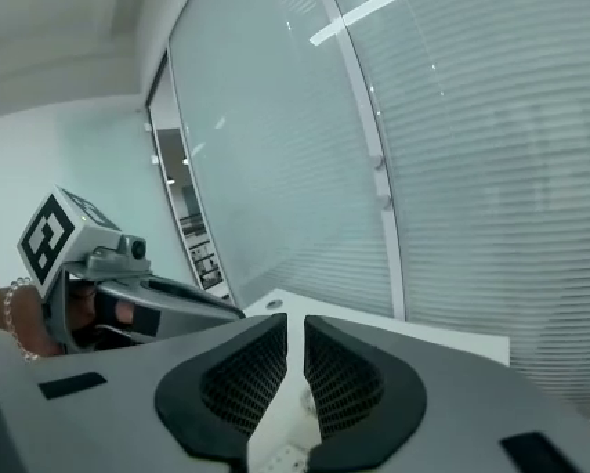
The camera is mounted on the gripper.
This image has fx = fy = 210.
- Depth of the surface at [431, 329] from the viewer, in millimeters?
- Around 431 millimeters
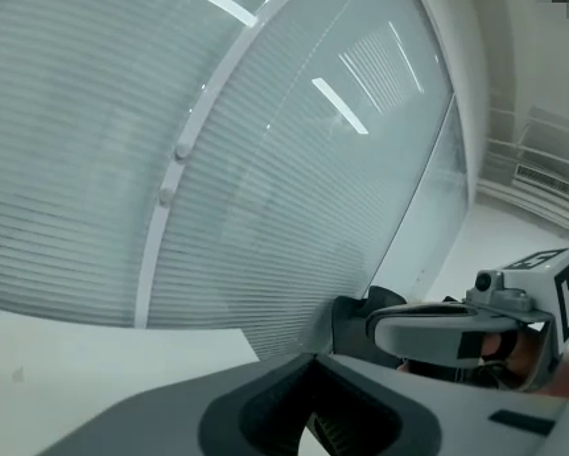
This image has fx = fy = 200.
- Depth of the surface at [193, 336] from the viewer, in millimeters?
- Around 443 millimeters
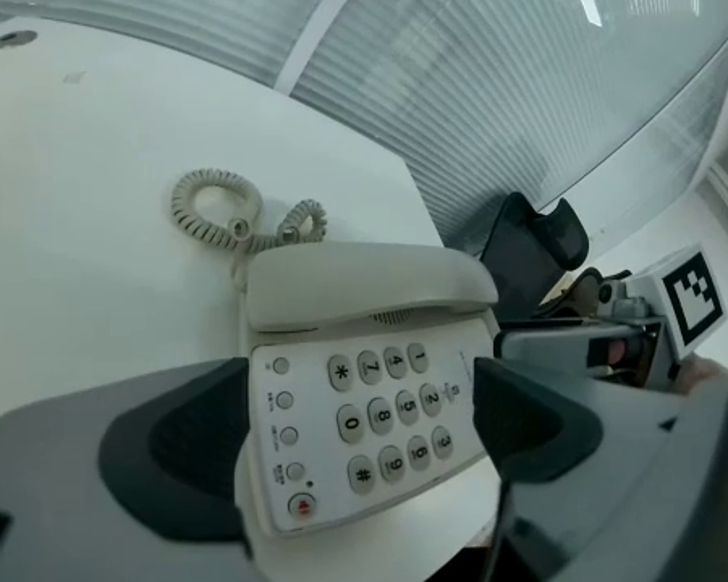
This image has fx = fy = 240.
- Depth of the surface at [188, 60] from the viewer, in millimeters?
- Around 201 millimeters
